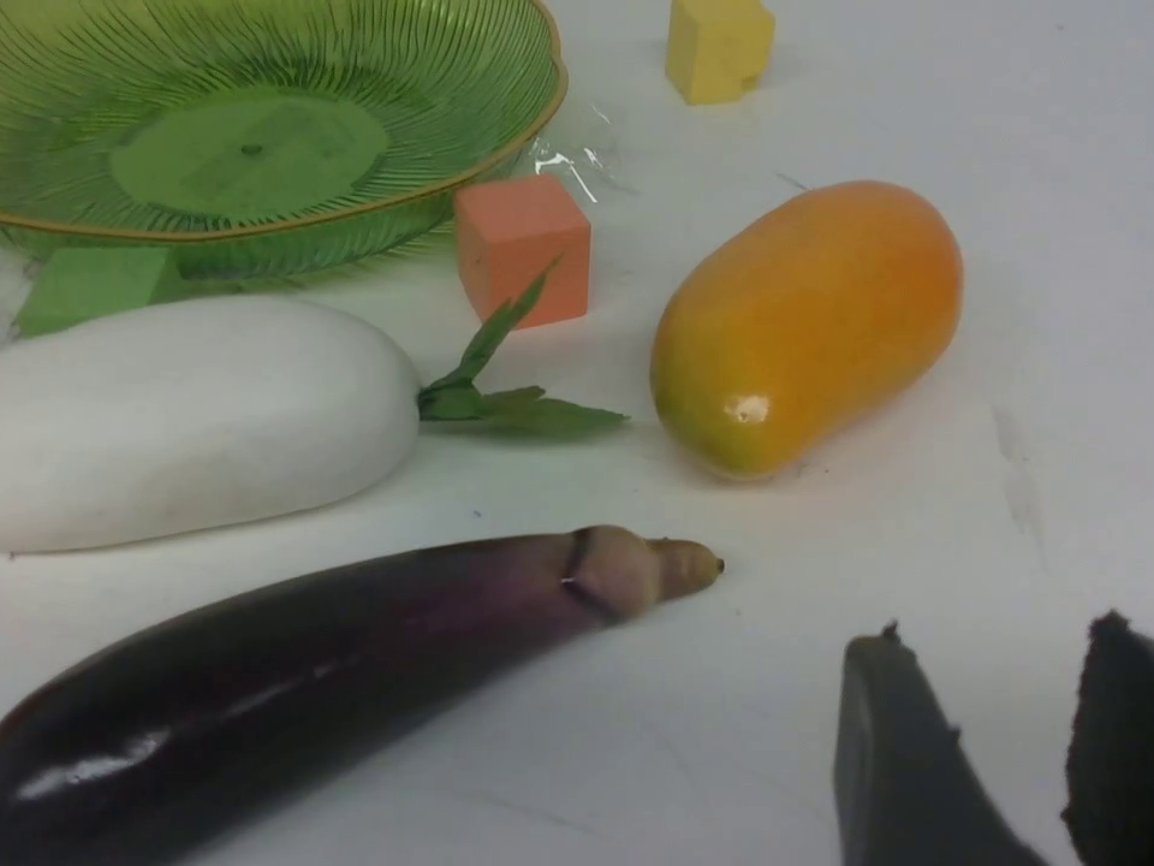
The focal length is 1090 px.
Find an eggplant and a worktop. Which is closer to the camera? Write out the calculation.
Eggplant: at (297, 674), depth ≈ 20.7 cm
Worktop: at (1101, 301), depth ≈ 36.9 cm
Compare the depths: 20.7 < 36.9
Answer: eggplant
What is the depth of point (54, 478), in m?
0.255
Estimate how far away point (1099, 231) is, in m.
0.402
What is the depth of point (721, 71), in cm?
46.4
